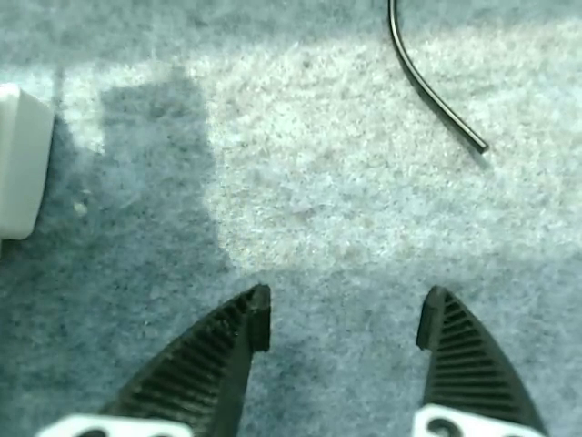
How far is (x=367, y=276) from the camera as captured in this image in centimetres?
13.7

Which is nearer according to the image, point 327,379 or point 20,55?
point 327,379

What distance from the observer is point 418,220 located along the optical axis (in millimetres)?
140

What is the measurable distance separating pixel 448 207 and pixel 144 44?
0.411 ft

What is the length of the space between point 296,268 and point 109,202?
69mm

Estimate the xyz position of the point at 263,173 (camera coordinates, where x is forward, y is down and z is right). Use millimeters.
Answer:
(144, -16, -14)

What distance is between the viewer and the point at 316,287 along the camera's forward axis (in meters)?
0.14

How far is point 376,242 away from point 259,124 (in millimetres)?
59

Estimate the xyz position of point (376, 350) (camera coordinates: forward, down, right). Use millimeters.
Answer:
(134, 43, 24)

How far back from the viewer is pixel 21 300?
0.14m

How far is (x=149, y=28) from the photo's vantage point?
0.505 ft

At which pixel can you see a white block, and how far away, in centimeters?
(19,173), 13.6 centimeters

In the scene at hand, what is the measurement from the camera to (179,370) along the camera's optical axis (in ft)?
0.28

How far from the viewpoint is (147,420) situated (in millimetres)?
76

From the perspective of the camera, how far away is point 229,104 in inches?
5.83

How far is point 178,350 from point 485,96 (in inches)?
5.10
